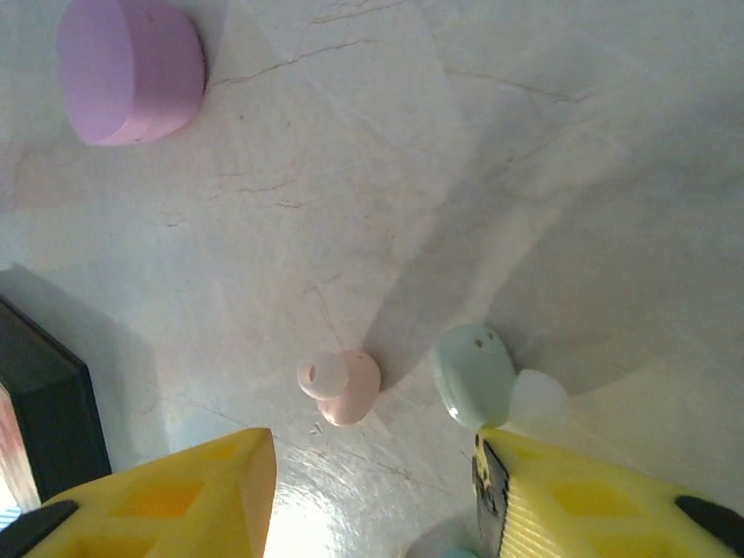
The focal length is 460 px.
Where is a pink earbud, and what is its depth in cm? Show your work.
Position in the image: (340, 388)
Edges: (321, 353), (368, 413)
Size in pixels = sqrt((368 - 321)^2 + (413 - 353)^2) = 76 px
True size: about 2.0 cm
Depth = focal length * true size / size in pixels = 460 * 2.0 / 76 = 12.1 cm
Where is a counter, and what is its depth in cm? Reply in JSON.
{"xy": [465, 140], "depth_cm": 9.1}
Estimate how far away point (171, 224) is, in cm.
17.8
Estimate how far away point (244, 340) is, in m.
0.164
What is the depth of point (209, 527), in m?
0.059
